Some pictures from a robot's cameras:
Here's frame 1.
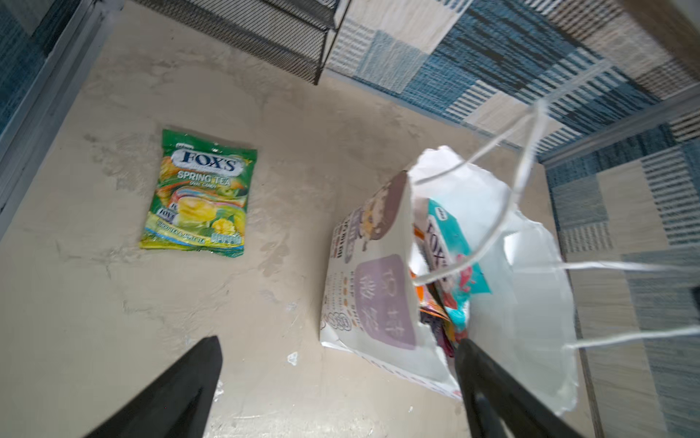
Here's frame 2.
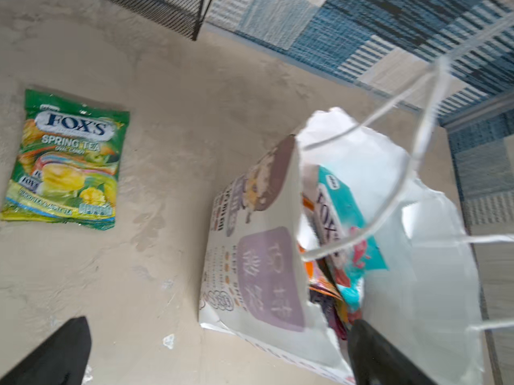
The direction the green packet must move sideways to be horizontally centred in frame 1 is right.
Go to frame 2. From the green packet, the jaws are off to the right as seen in the photo.
